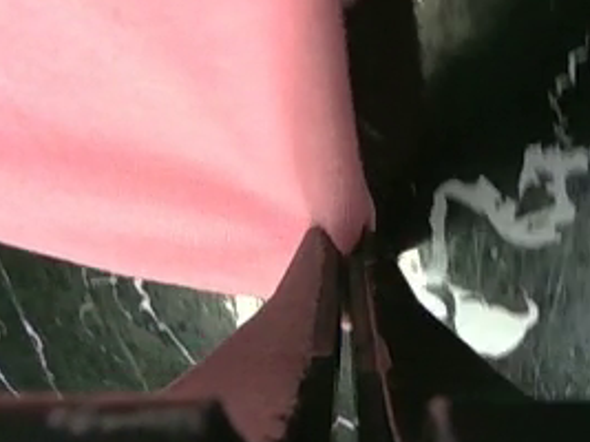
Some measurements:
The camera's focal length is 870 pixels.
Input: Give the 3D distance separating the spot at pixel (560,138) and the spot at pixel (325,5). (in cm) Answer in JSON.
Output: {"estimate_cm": 3.8}
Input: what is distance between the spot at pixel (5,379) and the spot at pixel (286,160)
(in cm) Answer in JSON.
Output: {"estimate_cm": 16.0}
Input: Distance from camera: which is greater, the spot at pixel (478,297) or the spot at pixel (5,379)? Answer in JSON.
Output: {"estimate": "spot at pixel (5,379)"}
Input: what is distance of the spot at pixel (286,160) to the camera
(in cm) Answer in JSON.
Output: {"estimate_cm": 13.8}
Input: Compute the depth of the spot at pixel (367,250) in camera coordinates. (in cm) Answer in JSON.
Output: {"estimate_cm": 14.0}
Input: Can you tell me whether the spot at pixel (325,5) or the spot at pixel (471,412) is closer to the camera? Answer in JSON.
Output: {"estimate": "spot at pixel (471,412)"}
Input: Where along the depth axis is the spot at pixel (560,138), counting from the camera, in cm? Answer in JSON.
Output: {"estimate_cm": 12.0}
